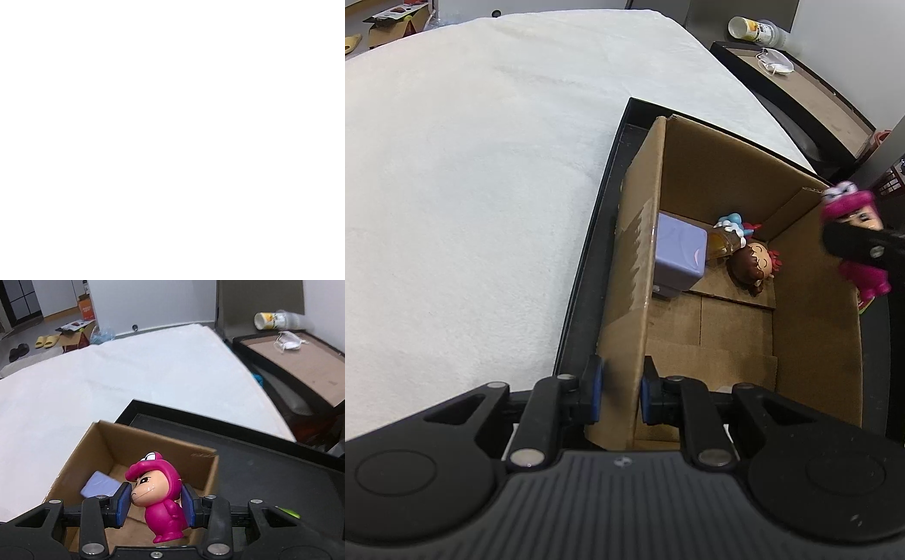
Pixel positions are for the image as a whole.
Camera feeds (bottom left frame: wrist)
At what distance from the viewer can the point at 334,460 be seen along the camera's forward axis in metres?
0.261

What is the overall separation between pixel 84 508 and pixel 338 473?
367mm

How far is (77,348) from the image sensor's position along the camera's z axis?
1350 millimetres

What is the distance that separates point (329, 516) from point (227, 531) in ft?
0.940

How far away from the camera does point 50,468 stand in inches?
12.14

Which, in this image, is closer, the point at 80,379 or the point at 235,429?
the point at 235,429

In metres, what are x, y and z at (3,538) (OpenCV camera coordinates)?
(-0.054, 0.037, 0.044)

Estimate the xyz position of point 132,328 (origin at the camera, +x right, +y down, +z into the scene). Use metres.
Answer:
(-0.280, -0.681, 1.444)

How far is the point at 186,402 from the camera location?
0.396m

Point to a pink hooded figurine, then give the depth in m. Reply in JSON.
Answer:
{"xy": [159, 499], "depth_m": 0.116}

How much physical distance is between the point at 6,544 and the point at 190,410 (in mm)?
354

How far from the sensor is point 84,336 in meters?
1.314

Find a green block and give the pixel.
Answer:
[288, 512]

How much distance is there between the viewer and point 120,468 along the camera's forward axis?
292 millimetres

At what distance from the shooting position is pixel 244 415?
1.199 feet

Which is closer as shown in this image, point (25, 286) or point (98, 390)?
point (98, 390)

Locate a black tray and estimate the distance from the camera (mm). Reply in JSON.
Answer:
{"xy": [279, 465], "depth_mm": 288}

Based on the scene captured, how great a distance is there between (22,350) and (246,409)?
80.00 inches

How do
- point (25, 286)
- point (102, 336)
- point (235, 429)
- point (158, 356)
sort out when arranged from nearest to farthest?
1. point (235, 429)
2. point (158, 356)
3. point (102, 336)
4. point (25, 286)

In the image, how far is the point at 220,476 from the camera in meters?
0.287

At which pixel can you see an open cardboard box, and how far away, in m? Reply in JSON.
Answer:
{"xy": [104, 444], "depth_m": 0.264}
